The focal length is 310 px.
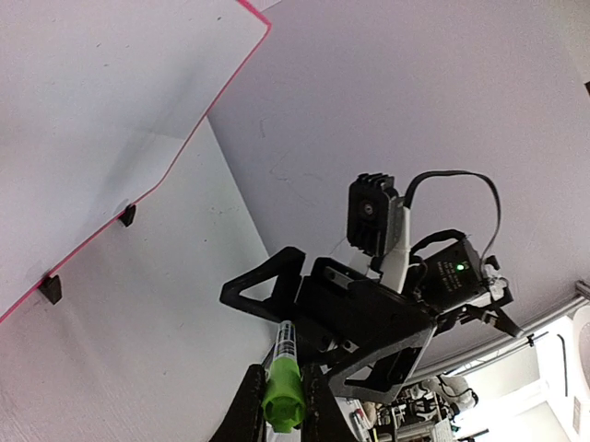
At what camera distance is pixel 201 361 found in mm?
397

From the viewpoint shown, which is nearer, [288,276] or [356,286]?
[356,286]

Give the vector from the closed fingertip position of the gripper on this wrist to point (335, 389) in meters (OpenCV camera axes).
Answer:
(0.024, 0.038, 0.050)

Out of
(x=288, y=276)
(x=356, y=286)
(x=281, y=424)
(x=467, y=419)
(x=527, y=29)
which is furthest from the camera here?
(x=467, y=419)

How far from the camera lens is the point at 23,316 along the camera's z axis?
0.672 feet

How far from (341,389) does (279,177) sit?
2.145 ft

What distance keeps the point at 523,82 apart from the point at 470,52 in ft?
0.513

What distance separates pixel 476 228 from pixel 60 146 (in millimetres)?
778

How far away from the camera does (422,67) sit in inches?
25.72

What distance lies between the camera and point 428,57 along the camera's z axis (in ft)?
2.120

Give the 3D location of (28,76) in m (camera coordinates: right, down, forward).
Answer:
(-0.098, -0.052, 0.083)

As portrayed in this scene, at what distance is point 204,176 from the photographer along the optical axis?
0.639 meters

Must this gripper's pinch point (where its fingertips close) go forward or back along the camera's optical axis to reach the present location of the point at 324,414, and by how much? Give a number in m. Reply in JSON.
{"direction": "back", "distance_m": 0.029}

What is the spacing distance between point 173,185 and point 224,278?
0.616 ft

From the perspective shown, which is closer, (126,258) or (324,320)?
(324,320)

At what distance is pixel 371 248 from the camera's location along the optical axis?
0.708ft

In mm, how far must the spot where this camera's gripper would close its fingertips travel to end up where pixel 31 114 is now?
146

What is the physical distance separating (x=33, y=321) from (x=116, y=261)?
5.50 inches

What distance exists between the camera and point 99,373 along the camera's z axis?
0.826ft

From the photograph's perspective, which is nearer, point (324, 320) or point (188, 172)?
point (324, 320)

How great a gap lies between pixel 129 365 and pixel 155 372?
0.038 meters

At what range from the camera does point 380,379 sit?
178 millimetres

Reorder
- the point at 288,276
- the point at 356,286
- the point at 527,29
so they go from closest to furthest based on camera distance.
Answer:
the point at 356,286, the point at 288,276, the point at 527,29

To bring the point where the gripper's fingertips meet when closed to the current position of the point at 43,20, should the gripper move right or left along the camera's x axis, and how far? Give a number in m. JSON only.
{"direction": "left", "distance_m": 0.083}

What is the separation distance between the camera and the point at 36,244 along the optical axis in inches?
6.98

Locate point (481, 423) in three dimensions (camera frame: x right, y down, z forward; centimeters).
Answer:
(287.1, 306.8, 331.0)

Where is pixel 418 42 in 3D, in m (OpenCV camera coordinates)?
(0.325, -0.425, 0.647)
